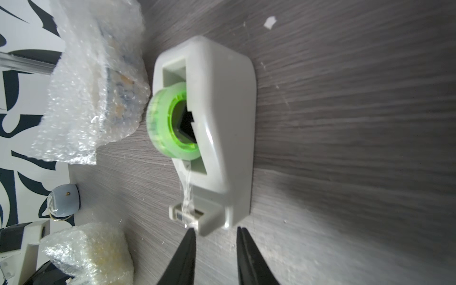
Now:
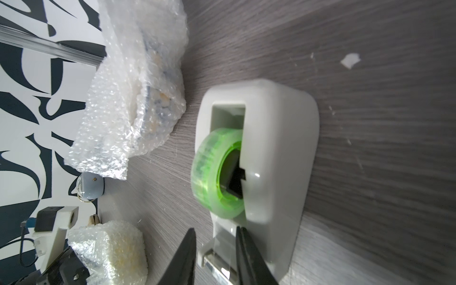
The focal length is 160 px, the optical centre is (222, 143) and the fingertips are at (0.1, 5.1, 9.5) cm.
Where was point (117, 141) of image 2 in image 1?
[82, 125]
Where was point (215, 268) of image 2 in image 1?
[184, 214]
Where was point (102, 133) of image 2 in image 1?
[66, 119]
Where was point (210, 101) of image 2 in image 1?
[160, 65]
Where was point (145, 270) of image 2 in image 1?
[130, 266]
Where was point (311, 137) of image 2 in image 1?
[249, 87]
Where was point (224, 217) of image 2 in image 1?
[184, 158]
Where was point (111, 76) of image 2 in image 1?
[70, 68]
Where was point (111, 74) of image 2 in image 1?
[71, 66]
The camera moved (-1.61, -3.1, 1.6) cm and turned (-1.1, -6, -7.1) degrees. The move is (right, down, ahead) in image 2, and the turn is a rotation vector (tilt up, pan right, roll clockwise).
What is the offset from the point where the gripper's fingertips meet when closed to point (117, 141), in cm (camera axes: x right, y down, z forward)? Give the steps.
In image 1: (82, 125)
Lens distortion: small
Corrected for the turn = (82, 125) rotated by (1.1, 6, 7.1) degrees = (112, 109)
Shift in y = 109 - 141 = -32 px
Pixels from centre = 109 - 143 = -34 px
Depth = (focal length * move down - pixels from centre * move ahead) / shift = (160 * (-3.1) - (-34) * 1.6) / (-32) = (-496 - (-54.4)) / (-32) = -441.6 / (-32) = 13.8 cm
Right of the camera = (x - centre x) * depth / focal length = (117 - 222) * 13.8 / 160 = -9.1 cm
Down from the camera = (y - centre y) * depth / focal length = (141 - 143) * 13.8 / 160 = -0.2 cm
Offset = (right, down, depth) - fingertips = (-9.1, -0.2, 13.8) - (0.1, 5.1, 9.5) = (-9.2, -5.3, 4.3) cm
Between the fingers? no
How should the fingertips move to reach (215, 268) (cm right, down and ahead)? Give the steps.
In image 1: (184, 214)
Lens distortion: small
Corrected for the turn = (184, 214) rotated by (1.1, 6, 7.1) degrees = (194, 205)
Shift in y = 205 - 268 = -63 px
Pixels from centre = 205 - 143 = 62 px
Depth = (focal length * move down - pixels from centre * move ahead) / shift = (160 * (-3.1) - 62 * 1.6) / (-63) = (-496 - 99.2) / (-63) = -595.2 / (-63) = 9.4 cm
Right of the camera: about -0.4 cm
Down from the camera: about 6.9 cm
Offset = (right, down, depth) - fingertips = (-0.4, 6.9, 9.4) - (0.1, 5.1, 9.5) = (-0.5, 1.8, -0.1) cm
Between the fingers? maybe
